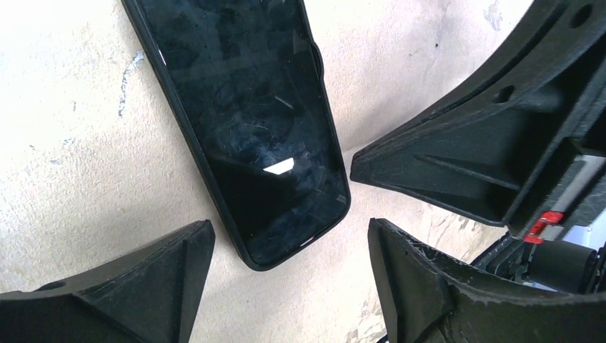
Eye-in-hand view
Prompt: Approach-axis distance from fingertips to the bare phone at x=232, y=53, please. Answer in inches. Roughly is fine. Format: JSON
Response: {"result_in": 2}

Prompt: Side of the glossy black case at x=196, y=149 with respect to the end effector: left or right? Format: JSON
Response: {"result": "left"}

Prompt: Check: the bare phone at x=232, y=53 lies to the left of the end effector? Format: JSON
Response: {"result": true}

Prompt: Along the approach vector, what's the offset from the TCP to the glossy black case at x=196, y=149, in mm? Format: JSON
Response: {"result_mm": 16}

